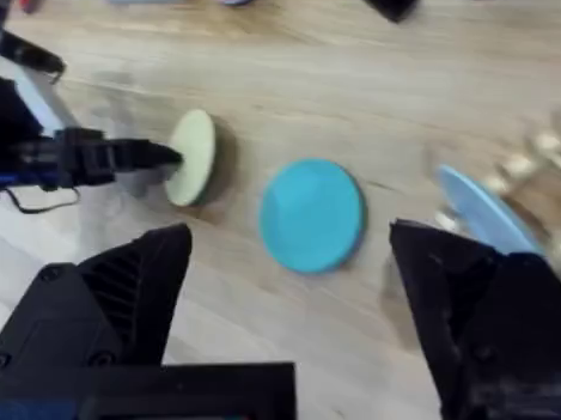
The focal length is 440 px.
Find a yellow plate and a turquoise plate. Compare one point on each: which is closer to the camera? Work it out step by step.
Yellow plate: pixel (193, 157), depth ≈ 51.6 cm
Turquoise plate: pixel (312, 214), depth ≈ 44.4 cm
Compare the depths: 44.4 < 51.6
Closer to the camera: turquoise plate
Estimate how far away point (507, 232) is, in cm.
27.1
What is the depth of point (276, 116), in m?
0.493
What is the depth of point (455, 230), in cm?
37.2
